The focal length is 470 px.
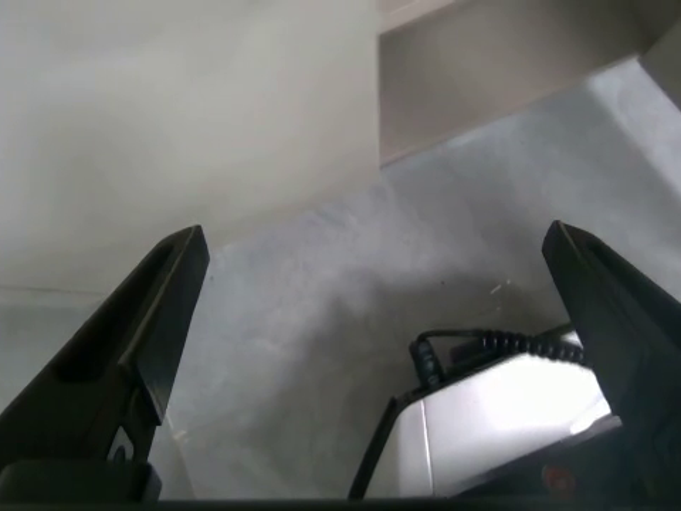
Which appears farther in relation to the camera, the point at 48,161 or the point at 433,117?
the point at 433,117

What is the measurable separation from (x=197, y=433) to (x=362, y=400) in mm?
247

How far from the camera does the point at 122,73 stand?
0.209m

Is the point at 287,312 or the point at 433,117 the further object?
the point at 287,312

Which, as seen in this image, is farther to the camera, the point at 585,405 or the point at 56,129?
the point at 585,405

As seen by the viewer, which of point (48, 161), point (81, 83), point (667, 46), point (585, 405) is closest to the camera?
point (81, 83)

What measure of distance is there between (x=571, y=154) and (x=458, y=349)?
405 mm

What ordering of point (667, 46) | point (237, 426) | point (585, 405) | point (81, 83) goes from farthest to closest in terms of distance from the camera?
point (237, 426) → point (667, 46) → point (585, 405) → point (81, 83)

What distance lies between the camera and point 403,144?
58.8 cm

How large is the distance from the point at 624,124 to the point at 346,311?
50.7 cm

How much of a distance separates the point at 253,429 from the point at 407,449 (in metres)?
0.313

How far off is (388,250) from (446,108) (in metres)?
0.220

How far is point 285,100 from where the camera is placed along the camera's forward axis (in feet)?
0.962

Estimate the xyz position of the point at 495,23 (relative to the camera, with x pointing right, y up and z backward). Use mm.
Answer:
(201, 300, -602)

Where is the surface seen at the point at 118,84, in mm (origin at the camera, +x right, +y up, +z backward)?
(-102, 79, -215)

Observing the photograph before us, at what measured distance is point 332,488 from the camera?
0.666 meters

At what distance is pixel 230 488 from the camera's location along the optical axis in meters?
0.672

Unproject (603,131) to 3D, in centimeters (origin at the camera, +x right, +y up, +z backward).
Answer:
(39.9, 18.9, -70.4)

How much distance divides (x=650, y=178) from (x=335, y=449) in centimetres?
61.4

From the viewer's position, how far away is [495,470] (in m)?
0.438

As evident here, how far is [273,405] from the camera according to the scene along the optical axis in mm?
684

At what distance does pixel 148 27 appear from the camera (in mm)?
190

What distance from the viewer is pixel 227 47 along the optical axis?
0.223m
